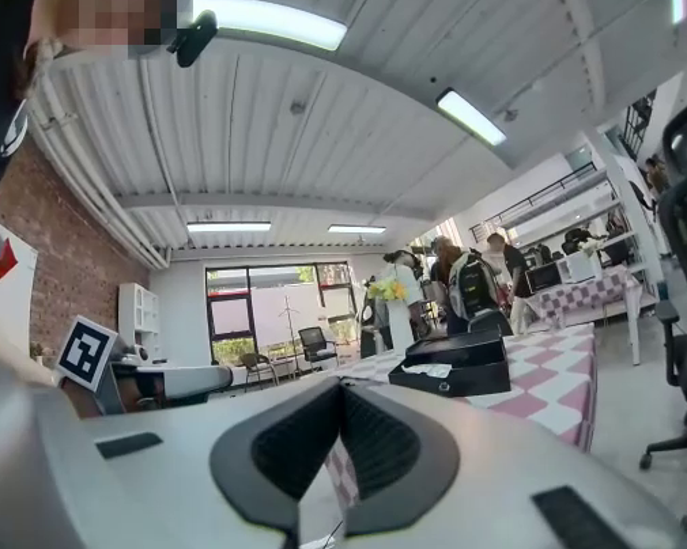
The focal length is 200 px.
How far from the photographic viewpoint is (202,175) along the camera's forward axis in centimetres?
208.0

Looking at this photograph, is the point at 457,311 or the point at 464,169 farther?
the point at 464,169

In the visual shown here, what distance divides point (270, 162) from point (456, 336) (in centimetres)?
257.4

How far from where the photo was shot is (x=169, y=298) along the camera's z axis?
342.1 centimetres

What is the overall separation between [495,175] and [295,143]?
3535mm

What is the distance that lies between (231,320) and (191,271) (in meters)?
1.38

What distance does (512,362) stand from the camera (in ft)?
1.29

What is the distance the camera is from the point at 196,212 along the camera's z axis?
8.912 feet

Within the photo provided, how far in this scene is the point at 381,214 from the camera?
3693mm

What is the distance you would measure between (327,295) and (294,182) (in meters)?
2.88

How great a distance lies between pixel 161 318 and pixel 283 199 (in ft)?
11.22

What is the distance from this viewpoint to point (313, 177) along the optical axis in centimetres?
267.3

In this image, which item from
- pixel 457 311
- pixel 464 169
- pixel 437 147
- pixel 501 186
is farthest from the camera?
pixel 501 186

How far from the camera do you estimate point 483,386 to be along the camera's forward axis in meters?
0.30

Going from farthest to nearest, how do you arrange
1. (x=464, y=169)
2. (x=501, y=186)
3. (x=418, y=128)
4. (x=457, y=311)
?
(x=501, y=186) → (x=464, y=169) → (x=418, y=128) → (x=457, y=311)

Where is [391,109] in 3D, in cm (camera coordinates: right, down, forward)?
(51.2, -174.5, 179.3)

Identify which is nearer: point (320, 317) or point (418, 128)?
point (418, 128)

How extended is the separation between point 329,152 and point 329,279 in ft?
10.50

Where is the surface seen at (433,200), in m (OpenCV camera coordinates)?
(1.824, -1.499, 3.845)

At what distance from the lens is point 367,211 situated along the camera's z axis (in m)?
3.59

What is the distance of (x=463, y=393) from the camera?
324 millimetres

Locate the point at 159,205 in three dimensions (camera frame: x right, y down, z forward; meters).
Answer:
(-2.389, -0.891, 2.049)
